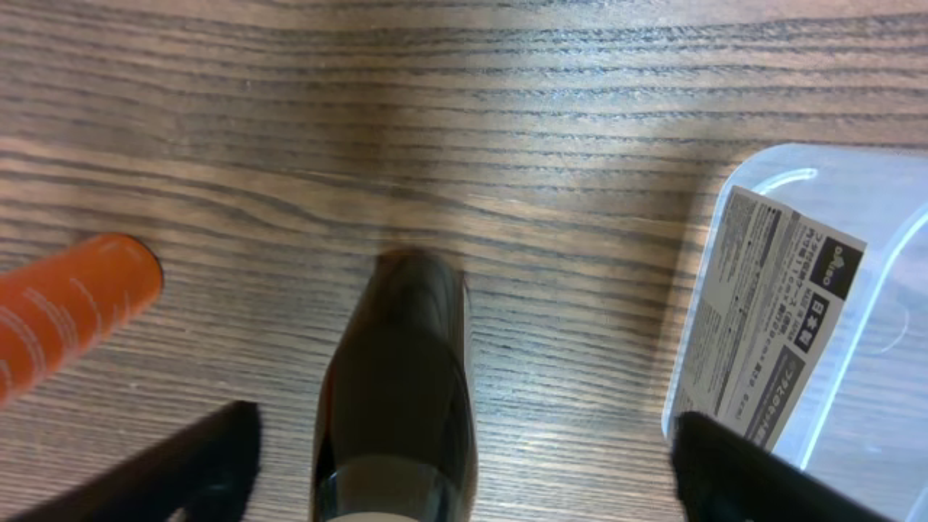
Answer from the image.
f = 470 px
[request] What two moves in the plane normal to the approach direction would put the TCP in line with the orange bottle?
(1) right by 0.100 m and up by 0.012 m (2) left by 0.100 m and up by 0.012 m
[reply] (2)
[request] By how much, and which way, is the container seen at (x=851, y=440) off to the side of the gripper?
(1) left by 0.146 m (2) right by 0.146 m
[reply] (2)
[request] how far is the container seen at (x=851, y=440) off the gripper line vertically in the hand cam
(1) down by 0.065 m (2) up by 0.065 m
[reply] (1)
